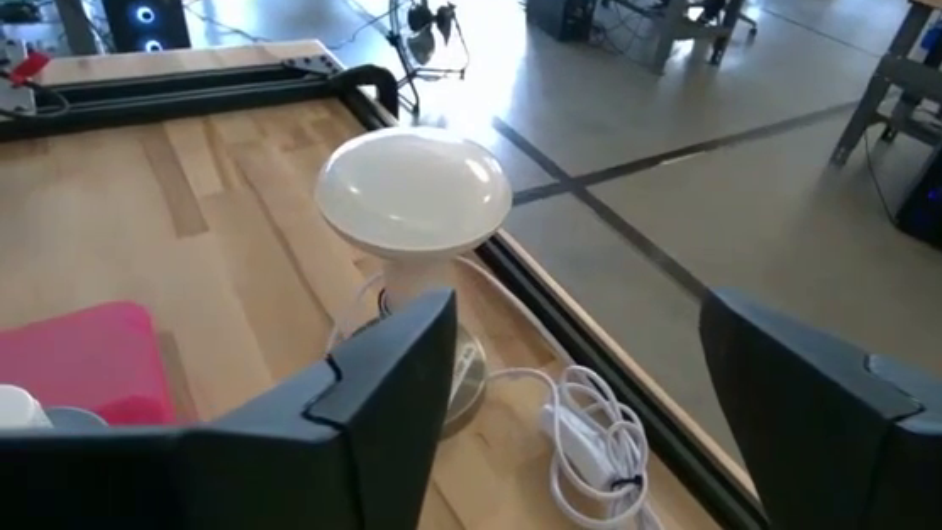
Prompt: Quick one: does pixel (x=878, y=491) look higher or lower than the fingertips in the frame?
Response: lower

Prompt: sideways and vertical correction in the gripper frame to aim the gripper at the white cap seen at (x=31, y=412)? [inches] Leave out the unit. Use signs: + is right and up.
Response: (-6, -2)

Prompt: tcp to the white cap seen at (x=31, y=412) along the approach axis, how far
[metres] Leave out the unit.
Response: 0.03

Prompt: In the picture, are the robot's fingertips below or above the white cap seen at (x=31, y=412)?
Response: above

